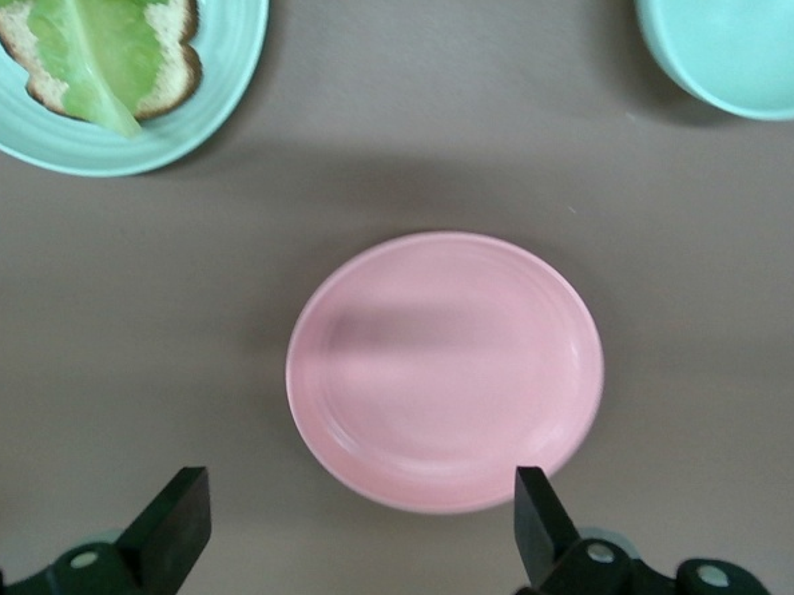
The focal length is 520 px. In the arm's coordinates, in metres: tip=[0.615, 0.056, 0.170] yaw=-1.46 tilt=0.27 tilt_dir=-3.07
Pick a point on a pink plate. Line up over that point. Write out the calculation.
Pink plate: at (445, 371)
Going straight down, the gripper lands at: (381, 287)
Gap right in the image ~ 0.041 m
Gap up in the image ~ -0.061 m
Image right, in the arm's axes = (cos(yaw), sin(yaw)) = (cos(-1.46), sin(-1.46)) = (0.111, -0.994)
Image up, in the arm's axes = (-sin(yaw), cos(yaw)) = (0.994, 0.111)
Move = gap right * image right + gap up * image up = 0.041 * (0.111, -0.994) + (-0.061) * (0.994, 0.111) = (-0.056, -0.048) m
Target = tip + move = (0.615, 0.056) + (-0.056, -0.048) = (0.559, 0.008) m
Length of the move = sqrt((-0.056)**2 + (-0.048)**2) = 0.074 m
Already lined up (within 0.02 m)? 0.074 >= 0.02, so no
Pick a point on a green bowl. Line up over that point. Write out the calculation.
Green bowl: at (733, 30)
Going straight down, the gripper lands at: (381, 287)
Gap right in the image ~ 0.191 m
Gap up in the image ~ 0.143 m
Image right, in the arm's axes = (cos(yaw), sin(yaw)) = (cos(-1.46), sin(-1.46)) = (0.111, -0.994)
Image up, in the arm's axes = (-sin(yaw), cos(yaw)) = (0.994, 0.111)
Move = gap right * image right + gap up * image up = 0.191 * (0.111, -0.994) + 0.143 * (0.994, 0.111) = (0.163, -0.174) m
Target = tip + move = (0.615, 0.056) + (0.163, -0.174) = (0.778, -0.118) m
Length of the move = sqrt(0.163**2 + (-0.174)**2) = 0.238 m
Already lined up (within 0.02 m)? 0.238 >= 0.02, so no
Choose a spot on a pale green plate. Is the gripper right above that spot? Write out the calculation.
Pale green plate: at (238, 50)
Going straight down, the gripper lands at: (381, 287)
Gap right in the image ~ -0.071 m
Gap up in the image ~ 0.138 m
Image right, in the arm's axes = (cos(yaw), sin(yaw)) = (cos(-1.46), sin(-1.46)) = (0.111, -0.994)
Image up, in the arm's axes = (-sin(yaw), cos(yaw)) = (0.994, 0.111)
Move = gap right * image right + gap up * image up = -0.071 * (0.111, -0.994) + 0.138 * (0.994, 0.111) = (0.129, 0.086) m
Target = tip + move = (0.615, 0.056) + (0.129, 0.086) = (0.744, 0.142) m
Length of the move = sqrt(0.129**2 + 0.086**2) = 0.155 m
Lined up (within 0.02 m)? 0.155 >= 0.02, so no
